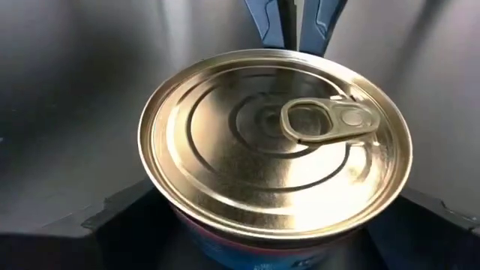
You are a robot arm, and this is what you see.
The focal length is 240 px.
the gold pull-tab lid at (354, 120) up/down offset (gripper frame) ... 33 millimetres up.
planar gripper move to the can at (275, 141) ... 1 millimetre right, 27 millimetres up.
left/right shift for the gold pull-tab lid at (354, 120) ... 27 millimetres right.
